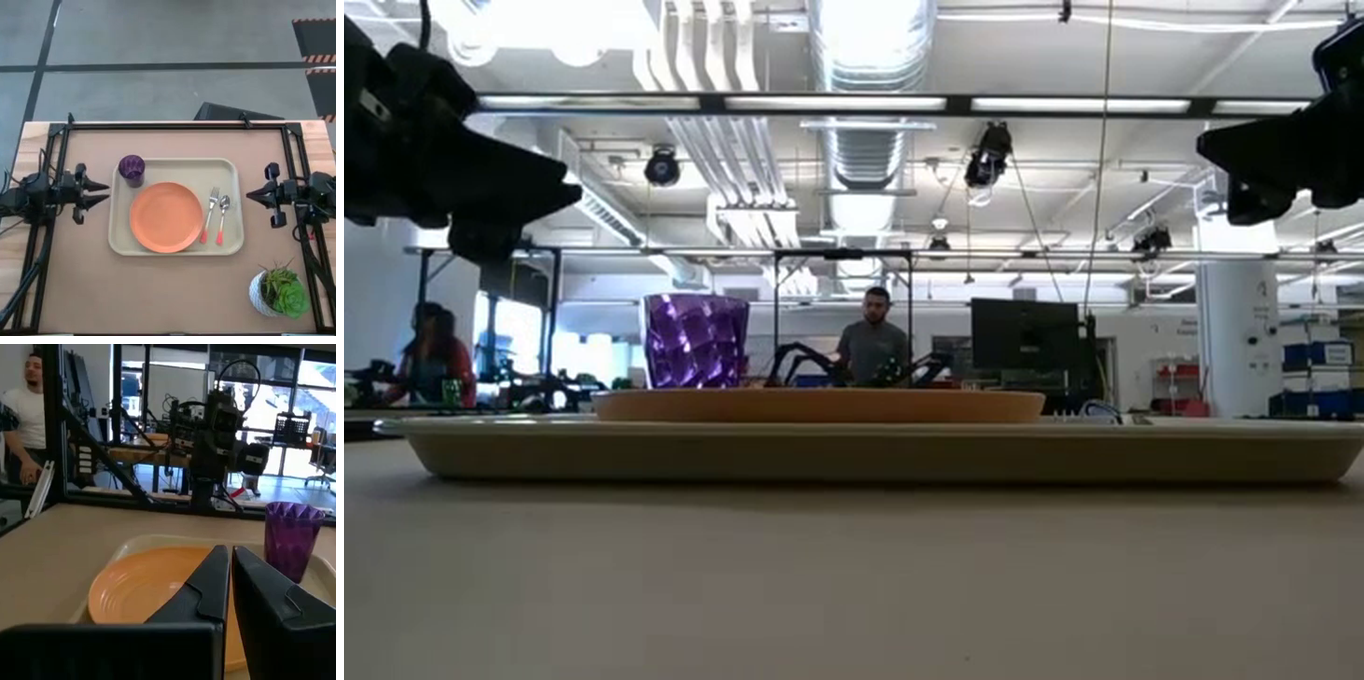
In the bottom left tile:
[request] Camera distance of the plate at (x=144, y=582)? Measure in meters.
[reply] 0.386 meters.
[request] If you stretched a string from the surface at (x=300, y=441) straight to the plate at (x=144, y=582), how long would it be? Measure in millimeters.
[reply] 2436 millimeters.
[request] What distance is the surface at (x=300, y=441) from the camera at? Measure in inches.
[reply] 95.3 inches.
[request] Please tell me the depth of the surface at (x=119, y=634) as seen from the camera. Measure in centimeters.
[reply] 3.5 centimeters.
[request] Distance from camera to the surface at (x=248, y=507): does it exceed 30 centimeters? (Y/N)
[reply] Y.
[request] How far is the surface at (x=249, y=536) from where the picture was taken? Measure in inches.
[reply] 21.6 inches.
